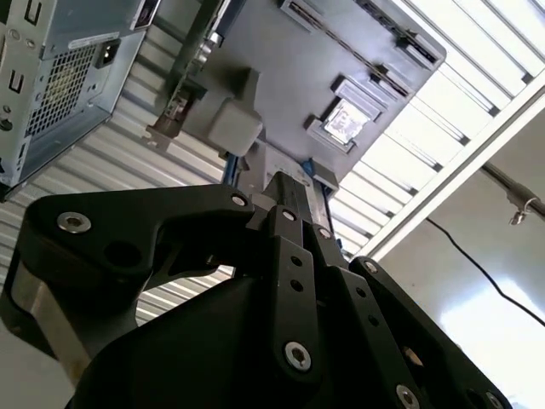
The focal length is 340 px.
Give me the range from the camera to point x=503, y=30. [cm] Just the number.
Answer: 31.4
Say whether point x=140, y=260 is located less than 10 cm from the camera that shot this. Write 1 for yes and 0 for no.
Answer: 1
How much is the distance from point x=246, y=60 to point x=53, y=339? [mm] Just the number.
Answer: 301
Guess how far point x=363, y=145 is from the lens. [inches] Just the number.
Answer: 14.4
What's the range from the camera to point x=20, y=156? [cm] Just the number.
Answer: 20.0
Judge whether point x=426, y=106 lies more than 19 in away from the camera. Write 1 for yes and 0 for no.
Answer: 0
